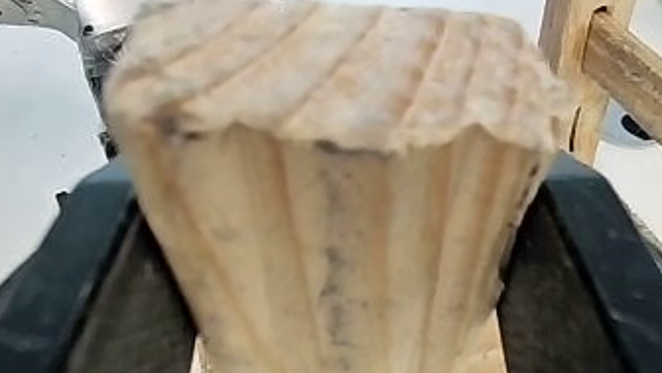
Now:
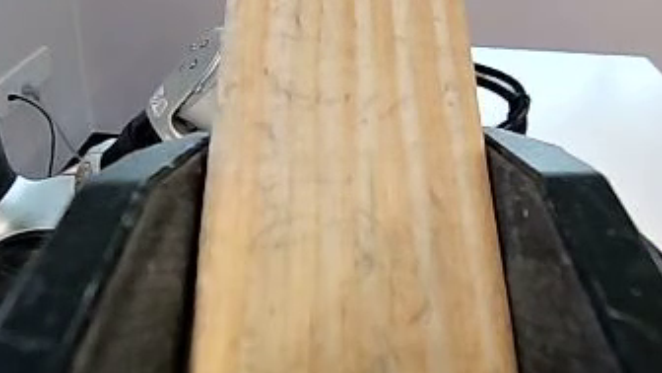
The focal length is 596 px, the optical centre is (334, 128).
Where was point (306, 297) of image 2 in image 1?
moved
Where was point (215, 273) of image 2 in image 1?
moved
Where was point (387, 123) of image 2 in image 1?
moved
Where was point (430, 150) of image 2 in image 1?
moved
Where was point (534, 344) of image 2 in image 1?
on the gripper
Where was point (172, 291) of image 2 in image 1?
on the gripper
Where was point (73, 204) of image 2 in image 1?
on the gripper
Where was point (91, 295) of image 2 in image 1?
on the gripper
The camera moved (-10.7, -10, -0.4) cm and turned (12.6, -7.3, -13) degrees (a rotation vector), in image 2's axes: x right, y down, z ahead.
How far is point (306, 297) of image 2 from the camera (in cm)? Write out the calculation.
Same point in image 1: it moved, so can't triangulate
Estimated depth ~ 7.3 cm
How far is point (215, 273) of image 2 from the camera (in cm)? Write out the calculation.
Same point in image 1: it moved, so can't triangulate
Estimated depth ~ 7.5 cm
